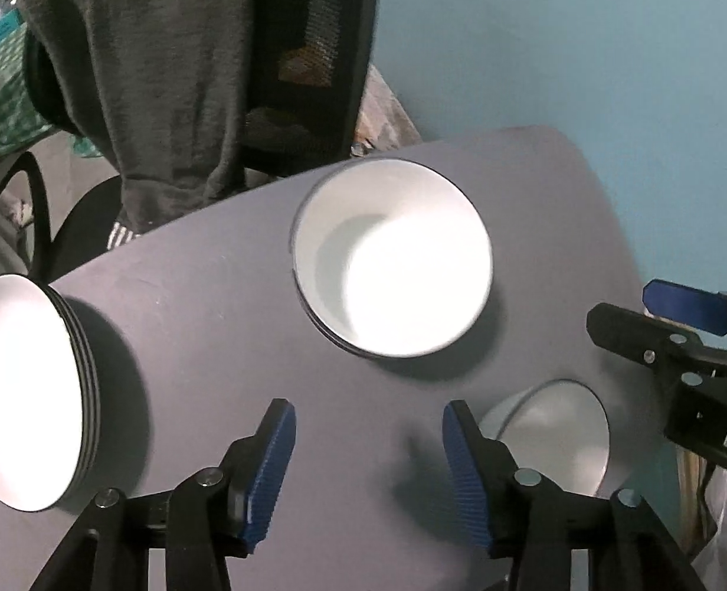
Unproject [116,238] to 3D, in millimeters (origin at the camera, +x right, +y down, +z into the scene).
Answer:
(-346, -84, 418)

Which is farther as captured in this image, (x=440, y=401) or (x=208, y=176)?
(x=208, y=176)

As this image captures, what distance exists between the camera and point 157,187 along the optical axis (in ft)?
1.39

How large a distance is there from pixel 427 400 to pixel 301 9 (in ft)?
1.05

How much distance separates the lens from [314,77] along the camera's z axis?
269 mm

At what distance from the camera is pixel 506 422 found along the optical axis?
19.2 cm

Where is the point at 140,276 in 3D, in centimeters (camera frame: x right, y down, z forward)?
(-16.1, -1.6, 22.6)

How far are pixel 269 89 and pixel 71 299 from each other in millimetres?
259

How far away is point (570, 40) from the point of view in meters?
0.25

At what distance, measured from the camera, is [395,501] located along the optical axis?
22.3cm

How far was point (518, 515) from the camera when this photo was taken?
0.06m

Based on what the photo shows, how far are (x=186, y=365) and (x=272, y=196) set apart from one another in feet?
0.45

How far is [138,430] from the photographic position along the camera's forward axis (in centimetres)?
20.2

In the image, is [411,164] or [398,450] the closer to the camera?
[411,164]

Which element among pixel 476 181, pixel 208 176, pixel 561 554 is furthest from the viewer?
pixel 208 176

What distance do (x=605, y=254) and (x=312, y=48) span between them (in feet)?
1.08

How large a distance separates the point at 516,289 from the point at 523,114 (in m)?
0.25

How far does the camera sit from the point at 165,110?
0.31m

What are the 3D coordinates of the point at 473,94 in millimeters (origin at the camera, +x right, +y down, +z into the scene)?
(153, -284, 436)

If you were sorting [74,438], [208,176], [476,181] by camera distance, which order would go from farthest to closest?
[208,176] → [476,181] → [74,438]

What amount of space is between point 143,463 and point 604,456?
1.077 feet

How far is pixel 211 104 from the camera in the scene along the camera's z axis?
12.17 inches
